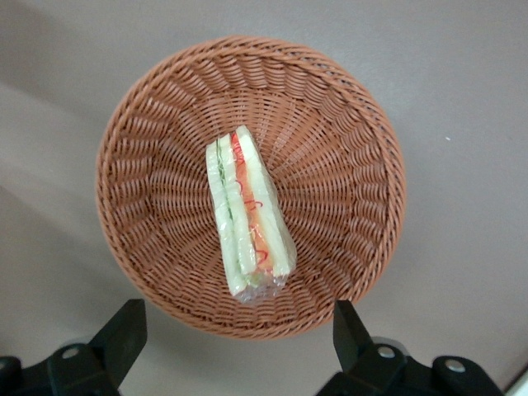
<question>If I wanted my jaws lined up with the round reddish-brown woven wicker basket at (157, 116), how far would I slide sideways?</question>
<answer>9.3 cm to the left to line up with the round reddish-brown woven wicker basket.</answer>
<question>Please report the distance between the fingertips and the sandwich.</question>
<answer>The fingertips are 10.3 cm from the sandwich.</answer>
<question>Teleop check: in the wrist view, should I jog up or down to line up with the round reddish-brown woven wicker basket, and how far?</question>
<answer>Shift 10.9 cm up to line up.</answer>
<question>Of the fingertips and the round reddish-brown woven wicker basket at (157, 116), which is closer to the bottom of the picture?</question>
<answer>The fingertips are nearer the bottom of the picture than the round reddish-brown woven wicker basket at (157, 116).</answer>
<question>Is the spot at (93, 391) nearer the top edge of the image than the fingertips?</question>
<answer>No.</answer>
